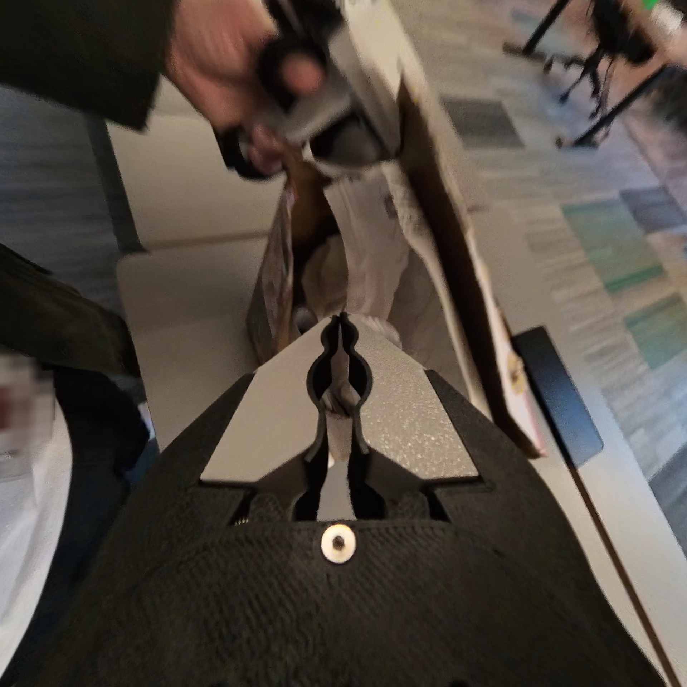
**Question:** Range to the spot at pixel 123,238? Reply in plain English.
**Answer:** It's about 1101 mm away.

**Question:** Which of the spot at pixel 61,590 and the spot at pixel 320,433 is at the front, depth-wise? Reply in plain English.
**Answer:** That's the spot at pixel 320,433.

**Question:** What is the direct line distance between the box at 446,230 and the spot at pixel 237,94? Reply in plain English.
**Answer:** Close to 192 mm.

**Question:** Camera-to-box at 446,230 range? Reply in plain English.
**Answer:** Depth: 124 mm.

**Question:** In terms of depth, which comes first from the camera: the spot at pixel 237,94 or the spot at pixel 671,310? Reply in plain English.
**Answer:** The spot at pixel 237,94 is nearer.

